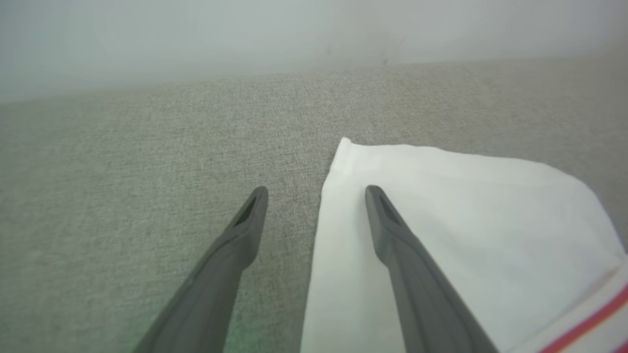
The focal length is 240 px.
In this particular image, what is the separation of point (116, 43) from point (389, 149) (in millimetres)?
296

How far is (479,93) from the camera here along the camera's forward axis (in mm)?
180

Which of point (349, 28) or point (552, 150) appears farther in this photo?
point (349, 28)

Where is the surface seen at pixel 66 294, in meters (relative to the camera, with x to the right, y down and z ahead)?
(-0.092, 0.040, 0.081)

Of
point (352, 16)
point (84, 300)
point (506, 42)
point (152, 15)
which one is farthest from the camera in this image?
point (506, 42)

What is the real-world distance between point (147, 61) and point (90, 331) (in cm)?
28.4

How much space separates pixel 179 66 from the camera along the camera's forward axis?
0.27 metres

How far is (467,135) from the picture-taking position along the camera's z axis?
0.490ft

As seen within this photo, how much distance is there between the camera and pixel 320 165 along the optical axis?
12.6cm

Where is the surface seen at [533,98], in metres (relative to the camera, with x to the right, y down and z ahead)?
(0.178, -0.073, 0.184)

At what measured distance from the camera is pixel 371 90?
0.553ft

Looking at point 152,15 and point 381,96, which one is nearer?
point 381,96

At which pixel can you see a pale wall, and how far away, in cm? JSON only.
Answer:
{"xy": [196, 34], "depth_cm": 24.7}

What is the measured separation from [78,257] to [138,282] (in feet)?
0.10

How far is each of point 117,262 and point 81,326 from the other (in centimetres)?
2.3

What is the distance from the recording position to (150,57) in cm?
25.3

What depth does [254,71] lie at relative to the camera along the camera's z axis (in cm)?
29.9

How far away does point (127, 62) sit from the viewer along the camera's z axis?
0.820ft
